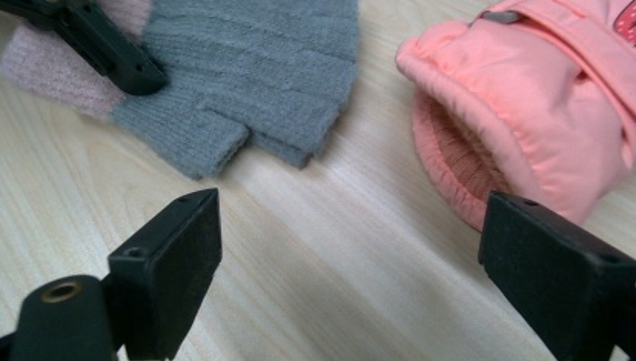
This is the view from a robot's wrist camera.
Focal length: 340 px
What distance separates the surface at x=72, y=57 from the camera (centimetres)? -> It's about 15.7 cm away.
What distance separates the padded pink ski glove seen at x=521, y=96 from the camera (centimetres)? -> It's about 9.9 cm away.
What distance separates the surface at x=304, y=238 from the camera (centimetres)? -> It's about 13.4 cm away.
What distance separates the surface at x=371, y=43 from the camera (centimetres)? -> It's about 18.4 cm away.
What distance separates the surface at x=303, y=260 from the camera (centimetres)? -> It's about 13.0 cm away.
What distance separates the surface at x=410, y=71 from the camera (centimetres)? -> It's about 12.0 cm away.
